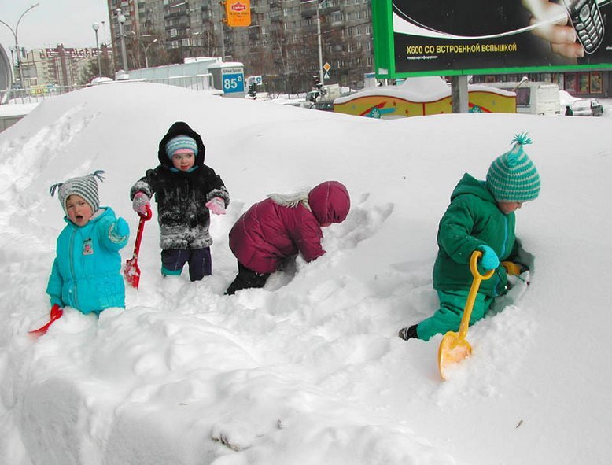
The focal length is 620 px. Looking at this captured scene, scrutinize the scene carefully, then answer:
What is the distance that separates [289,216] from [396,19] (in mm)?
9190

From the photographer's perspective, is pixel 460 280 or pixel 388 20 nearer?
pixel 460 280

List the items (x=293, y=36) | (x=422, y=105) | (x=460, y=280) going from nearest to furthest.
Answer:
(x=460, y=280), (x=422, y=105), (x=293, y=36)

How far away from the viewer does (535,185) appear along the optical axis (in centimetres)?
309

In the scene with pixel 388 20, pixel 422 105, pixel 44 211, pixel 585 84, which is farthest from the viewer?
pixel 585 84

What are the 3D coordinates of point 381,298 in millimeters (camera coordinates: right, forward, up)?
(437, 3584, -380)

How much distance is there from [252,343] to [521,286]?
4.69 ft

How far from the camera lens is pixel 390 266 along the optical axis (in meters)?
3.82

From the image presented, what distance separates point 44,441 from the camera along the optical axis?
9.46 ft

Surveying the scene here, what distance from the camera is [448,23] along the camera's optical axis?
1287cm

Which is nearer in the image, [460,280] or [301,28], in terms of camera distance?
[460,280]

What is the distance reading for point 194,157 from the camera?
4660 millimetres

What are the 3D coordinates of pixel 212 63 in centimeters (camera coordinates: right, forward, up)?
(-317, 2119, 575)

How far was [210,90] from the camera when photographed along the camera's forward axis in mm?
17203

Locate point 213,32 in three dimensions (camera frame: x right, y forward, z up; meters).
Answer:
(-11.27, 75.94, 24.35)

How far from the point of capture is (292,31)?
69.6 meters

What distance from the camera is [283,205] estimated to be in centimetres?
429

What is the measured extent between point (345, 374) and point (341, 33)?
66.4 m

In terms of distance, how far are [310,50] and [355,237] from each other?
56354 millimetres

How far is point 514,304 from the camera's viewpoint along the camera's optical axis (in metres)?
3.05

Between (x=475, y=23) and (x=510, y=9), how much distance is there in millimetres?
928

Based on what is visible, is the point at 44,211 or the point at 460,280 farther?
the point at 44,211

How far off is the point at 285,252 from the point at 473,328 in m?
1.68
